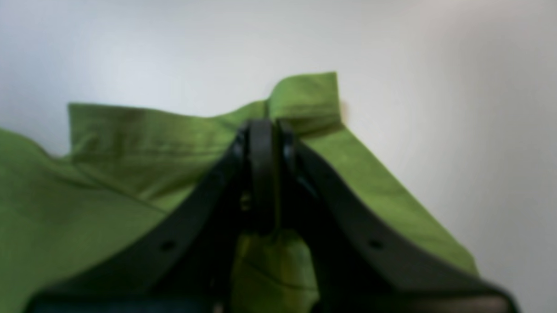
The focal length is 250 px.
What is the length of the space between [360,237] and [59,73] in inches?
6.24

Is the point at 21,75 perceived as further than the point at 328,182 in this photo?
Yes

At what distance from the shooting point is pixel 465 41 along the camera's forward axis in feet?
0.482

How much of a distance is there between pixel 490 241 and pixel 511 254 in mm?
13

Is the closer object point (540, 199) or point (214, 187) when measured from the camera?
point (214, 187)

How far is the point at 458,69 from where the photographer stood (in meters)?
0.143

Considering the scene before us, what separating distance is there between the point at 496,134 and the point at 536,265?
69 mm

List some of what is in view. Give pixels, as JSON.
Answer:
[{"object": "folded hem", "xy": [306, 97]}]

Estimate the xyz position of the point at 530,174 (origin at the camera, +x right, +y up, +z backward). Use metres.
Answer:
(0.135, -0.010, -0.136)

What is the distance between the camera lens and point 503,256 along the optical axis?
12.6 cm

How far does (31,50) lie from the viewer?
12.5 centimetres

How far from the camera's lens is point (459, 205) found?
5.08 inches

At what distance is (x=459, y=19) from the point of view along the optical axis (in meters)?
0.149

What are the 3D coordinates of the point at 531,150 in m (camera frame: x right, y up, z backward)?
(0.139, 0.003, -0.138)

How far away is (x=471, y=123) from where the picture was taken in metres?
0.138

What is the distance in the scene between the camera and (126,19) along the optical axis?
5.21 inches

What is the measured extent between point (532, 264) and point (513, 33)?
13.1 cm

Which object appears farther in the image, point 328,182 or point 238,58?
point 238,58
